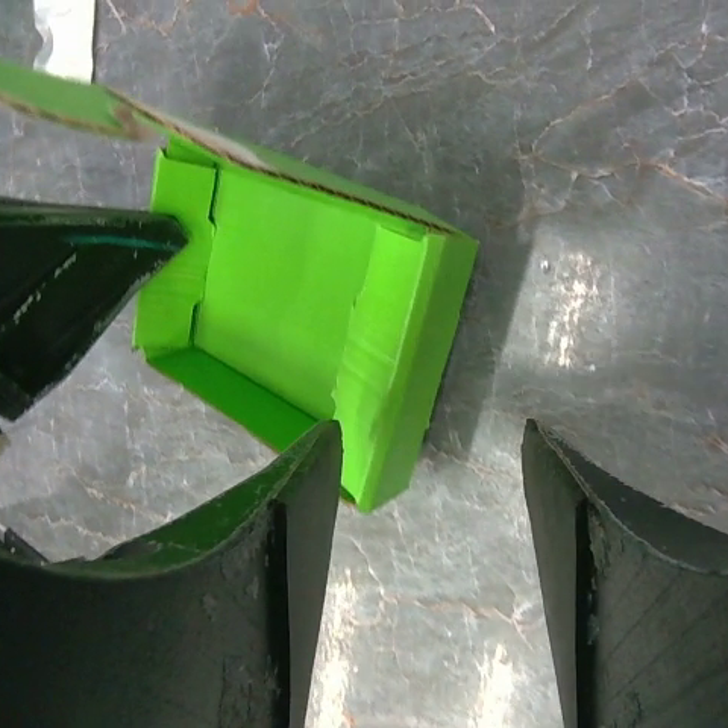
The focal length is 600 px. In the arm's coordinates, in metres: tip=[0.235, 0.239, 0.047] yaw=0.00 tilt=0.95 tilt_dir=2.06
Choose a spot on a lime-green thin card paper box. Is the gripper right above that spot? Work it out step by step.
Lime-green thin card paper box: at (308, 304)
Going straight down, the gripper lands at: (494, 416)
Offset right in the picture ≈ -0.070 m
Offset up in the picture ≈ 0.035 m
Picture right, in the arm's axes = (cos(yaw), sin(yaw)) = (cos(0.00), sin(0.00)) = (1.000, 0.000)
Picture up, in the arm's axes = (-sin(yaw), cos(yaw)) = (0.000, 1.000)
Move = offset right × picture right + offset up × picture up = -0.070 × (1.000, 0.000) + 0.035 × (0.000, 1.000) = (-0.070, 0.035) m
New position = tip + move = (0.235, 0.239) + (-0.070, 0.035) = (0.165, 0.274) m
Distance to move = √((-0.070)² + 0.035²) = 0.078 m
Lined up (within 0.02 m)? 0.078 ≥ 0.02, so no
